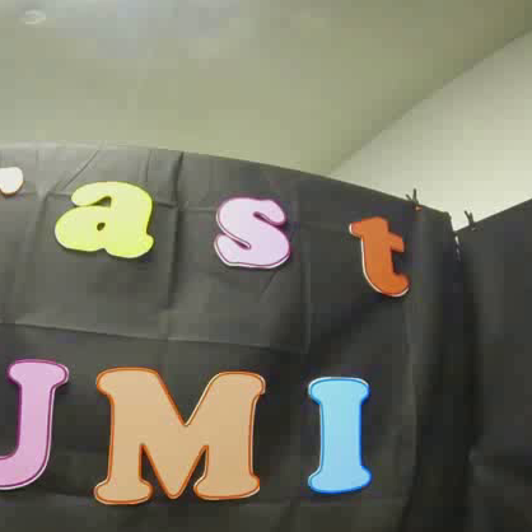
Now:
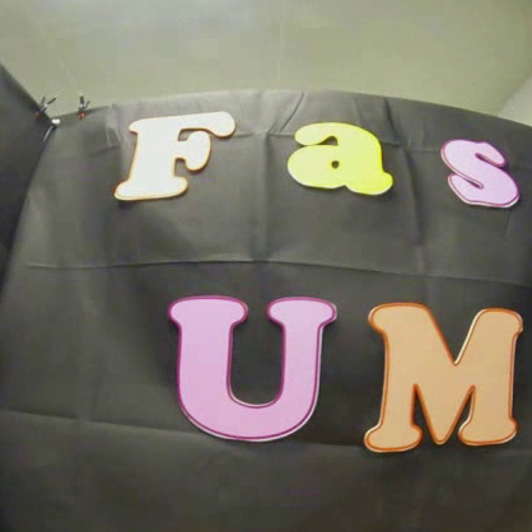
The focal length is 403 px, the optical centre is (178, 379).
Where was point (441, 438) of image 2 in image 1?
[173, 493]
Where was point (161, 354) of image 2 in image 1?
out of view
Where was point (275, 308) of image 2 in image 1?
[14, 369]
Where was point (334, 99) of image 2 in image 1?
[128, 156]
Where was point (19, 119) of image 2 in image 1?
out of view
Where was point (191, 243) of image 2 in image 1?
out of view
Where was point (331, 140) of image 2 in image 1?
[105, 201]
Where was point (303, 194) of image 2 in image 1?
[63, 256]
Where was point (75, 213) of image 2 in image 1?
out of view
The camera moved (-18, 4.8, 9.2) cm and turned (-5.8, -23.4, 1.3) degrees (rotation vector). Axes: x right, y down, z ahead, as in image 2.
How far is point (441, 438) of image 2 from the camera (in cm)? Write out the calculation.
Match in image 1: (173, 493)
Lens distortion: too large to triangulate
Depth ≈ 61.3 cm
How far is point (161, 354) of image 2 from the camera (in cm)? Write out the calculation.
Match in image 1: out of view, so can't triangulate
Depth ≈ 77.4 cm
